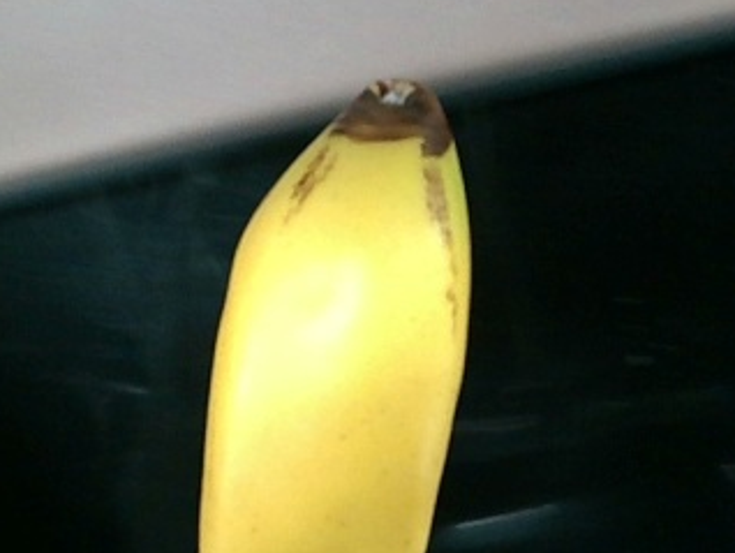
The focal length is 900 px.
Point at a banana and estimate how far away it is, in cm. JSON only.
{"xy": [340, 352], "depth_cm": 12.4}
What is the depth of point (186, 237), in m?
0.300
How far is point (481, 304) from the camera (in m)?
0.309
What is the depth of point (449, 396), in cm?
13.1
